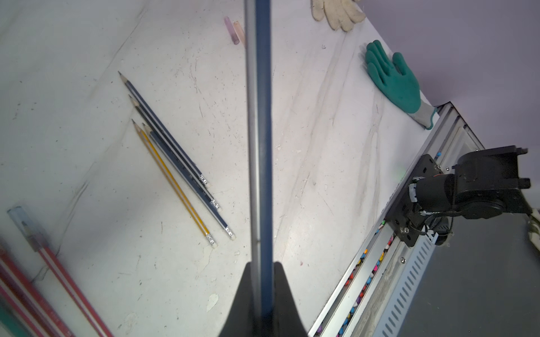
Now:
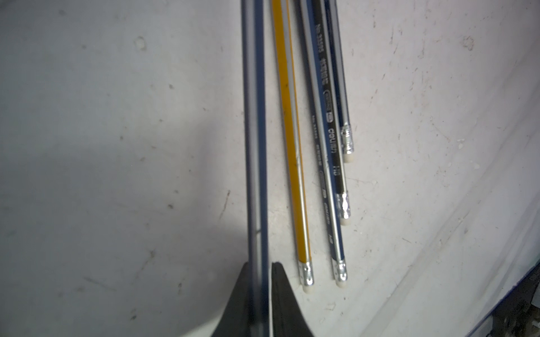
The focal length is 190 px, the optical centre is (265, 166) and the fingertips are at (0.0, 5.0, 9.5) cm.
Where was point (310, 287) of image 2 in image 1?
[215, 245]
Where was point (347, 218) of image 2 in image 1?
[219, 209]
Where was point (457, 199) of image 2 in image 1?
[295, 171]
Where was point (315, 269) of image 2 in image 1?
[217, 238]
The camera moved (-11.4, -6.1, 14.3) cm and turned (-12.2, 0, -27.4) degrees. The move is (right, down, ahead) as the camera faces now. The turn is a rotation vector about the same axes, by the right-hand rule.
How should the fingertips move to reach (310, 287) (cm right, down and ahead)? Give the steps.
Match in image 1: (215, 245)
Lens distortion: small
With the camera's turn undone = (215, 245) rotated by (12.2, 0, 27.4) degrees = (197, 173)
Disparity in y = 173 - 287 = -114 px
Pixels from centre = 173 - 166 = 7 px
Depth = (focal length × move down - pixels from centre × move ahead) / disparity = (190 × (-6.1) - 7 × 14.3) / (-114) = (-1159 - 100.1) / (-114) = -1259.1 / (-114) = 11.0 cm
Right of the camera ≈ 2.6 cm
Down from the camera ≈ 6.5 cm
From the fingertips = (right, down, depth) - fingertips = (2.6, 6.5, 11.0) - (0.0, 5.0, 9.5) = (2.6, 1.5, 1.5) cm
Would closing now pinch that exact spot? no
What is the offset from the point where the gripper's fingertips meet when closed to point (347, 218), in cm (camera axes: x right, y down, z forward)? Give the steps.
Match in image 1: (219, 209)
Lens distortion: small
With the camera's turn undone = (219, 209) rotated by (12.2, 0, 27.4) degrees = (215, 144)
Disparity in x = 215 - 347 = -132 px
Pixels from centre = 215 - 265 = -50 px
Depth = (focal length × move right - pixels from centre × move ahead) / disparity = (190 × (-11.4) - (-50) × 14.3) / (-132) = (-2166 - (-715)) / (-132) = -1451 / (-132) = 11.0 cm
Right of the camera = (x - centre x) × depth / focal length = (347 - 265) × 11.0 / 190 = 4.7 cm
Down from the camera = (y - centre y) × depth / focal length = (218 - 166) × 11.0 / 190 = 3.0 cm
From the fingertips = (right, down, depth) - fingertips = (4.7, 3.0, 11.0) - (0.0, 5.0, 9.5) = (4.7, -2.0, 1.5) cm
Would closing now pinch that exact spot? no
